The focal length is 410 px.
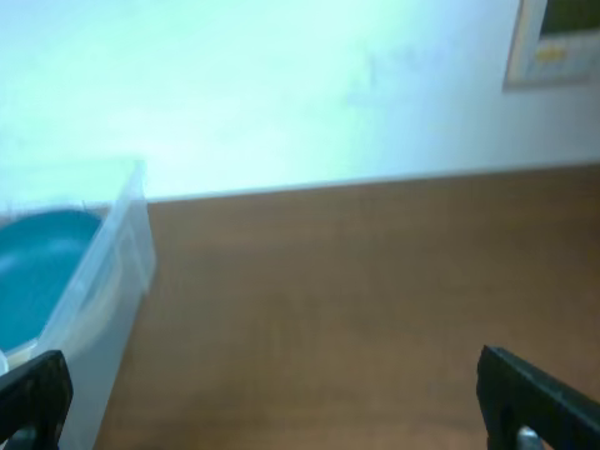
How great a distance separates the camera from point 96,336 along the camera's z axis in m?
0.34

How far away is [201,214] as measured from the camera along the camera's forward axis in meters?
0.62

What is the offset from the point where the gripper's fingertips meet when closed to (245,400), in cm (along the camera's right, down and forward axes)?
(-3.8, 11.6, 24.9)

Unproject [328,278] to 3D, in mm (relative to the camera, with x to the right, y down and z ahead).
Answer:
(31, 61, 476)

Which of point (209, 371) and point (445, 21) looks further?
point (445, 21)

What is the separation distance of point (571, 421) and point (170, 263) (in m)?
0.49

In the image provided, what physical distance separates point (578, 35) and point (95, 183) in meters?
0.66

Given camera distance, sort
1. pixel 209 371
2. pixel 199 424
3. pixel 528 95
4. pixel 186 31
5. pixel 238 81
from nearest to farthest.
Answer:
pixel 199 424
pixel 209 371
pixel 186 31
pixel 238 81
pixel 528 95

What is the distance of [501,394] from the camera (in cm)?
8.5

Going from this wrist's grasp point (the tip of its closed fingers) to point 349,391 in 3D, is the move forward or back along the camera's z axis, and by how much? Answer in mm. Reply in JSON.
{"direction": "forward", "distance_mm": 254}

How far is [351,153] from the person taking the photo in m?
0.65

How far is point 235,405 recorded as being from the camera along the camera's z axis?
0.34 m

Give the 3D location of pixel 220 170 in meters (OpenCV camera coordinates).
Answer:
(-0.129, -0.088, 0.648)

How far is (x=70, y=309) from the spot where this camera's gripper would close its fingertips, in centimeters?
22.0

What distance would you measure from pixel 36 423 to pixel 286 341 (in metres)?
0.33

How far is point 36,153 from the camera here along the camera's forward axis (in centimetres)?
60.8

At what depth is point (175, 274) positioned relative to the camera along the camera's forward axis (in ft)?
1.62

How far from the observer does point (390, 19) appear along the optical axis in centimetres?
55.2

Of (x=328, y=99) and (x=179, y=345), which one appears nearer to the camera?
(x=179, y=345)

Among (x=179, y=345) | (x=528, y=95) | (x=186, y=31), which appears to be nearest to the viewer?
(x=179, y=345)

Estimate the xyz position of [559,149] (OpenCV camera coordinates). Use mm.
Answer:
(406, -119, 671)

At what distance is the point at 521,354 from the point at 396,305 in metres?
0.12

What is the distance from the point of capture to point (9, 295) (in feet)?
1.40

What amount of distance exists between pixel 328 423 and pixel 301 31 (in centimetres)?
47.7

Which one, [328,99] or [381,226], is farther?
[328,99]

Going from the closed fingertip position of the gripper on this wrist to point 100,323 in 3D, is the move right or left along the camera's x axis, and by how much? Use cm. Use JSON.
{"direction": "left", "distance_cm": 16.9}

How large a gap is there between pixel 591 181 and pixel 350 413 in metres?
0.54
